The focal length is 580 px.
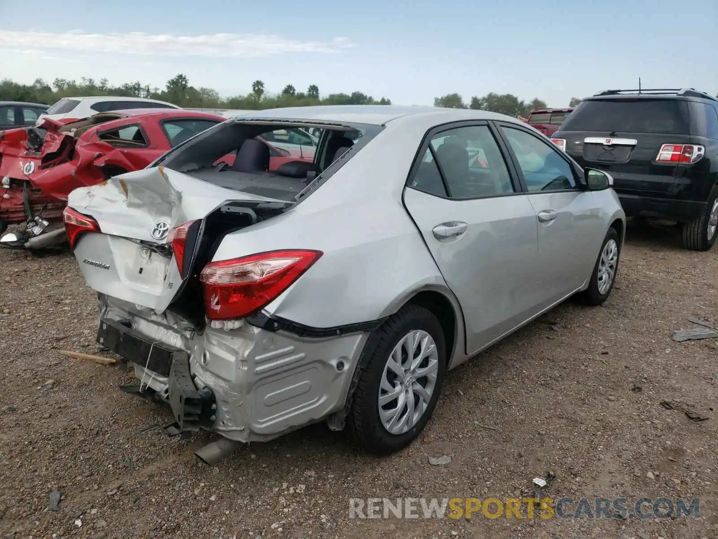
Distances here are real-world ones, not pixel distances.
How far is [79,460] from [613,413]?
278cm

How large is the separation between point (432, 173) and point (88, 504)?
2.17m

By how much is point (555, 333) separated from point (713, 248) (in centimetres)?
437

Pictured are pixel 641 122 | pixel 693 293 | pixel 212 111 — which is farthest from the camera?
pixel 212 111

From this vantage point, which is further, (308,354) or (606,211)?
(606,211)

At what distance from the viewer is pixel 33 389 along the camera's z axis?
338cm

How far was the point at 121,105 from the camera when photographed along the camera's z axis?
11.5 m

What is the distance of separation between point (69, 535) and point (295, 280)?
135 cm

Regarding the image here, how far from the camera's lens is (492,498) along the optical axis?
2557mm

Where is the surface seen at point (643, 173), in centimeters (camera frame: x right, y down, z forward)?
(327, -110, 668)

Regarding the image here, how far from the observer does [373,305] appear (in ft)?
7.90

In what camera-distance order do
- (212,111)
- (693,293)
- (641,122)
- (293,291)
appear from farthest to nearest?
(212,111), (641,122), (693,293), (293,291)

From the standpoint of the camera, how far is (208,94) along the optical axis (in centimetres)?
4916

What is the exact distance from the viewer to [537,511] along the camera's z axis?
2480mm

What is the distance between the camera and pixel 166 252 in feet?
7.83

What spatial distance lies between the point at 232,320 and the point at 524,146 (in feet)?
8.02

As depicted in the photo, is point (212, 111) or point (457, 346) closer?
point (457, 346)

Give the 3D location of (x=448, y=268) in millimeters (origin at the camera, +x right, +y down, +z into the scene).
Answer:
(431, -3, 2801)

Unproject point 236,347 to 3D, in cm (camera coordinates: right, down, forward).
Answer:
(-46, 29, 219)

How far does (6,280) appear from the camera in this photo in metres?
5.52

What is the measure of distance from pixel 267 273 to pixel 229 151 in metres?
1.74

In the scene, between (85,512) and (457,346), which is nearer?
(85,512)

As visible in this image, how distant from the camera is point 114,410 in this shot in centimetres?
315
